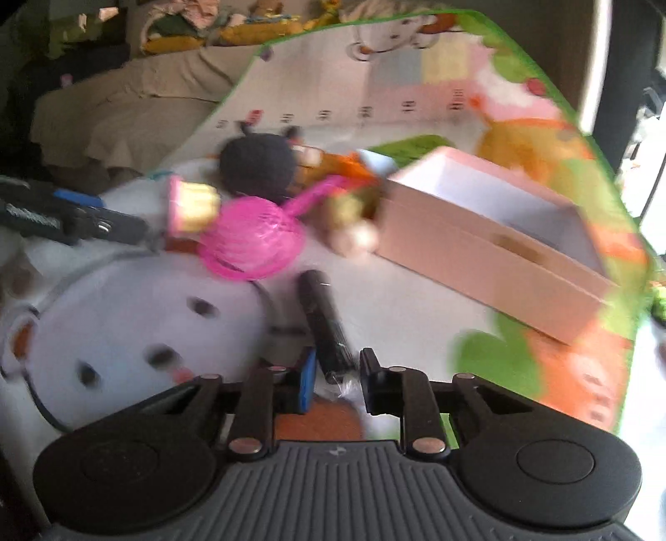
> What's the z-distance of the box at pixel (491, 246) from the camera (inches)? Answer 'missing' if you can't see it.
roughly 8.3 inches
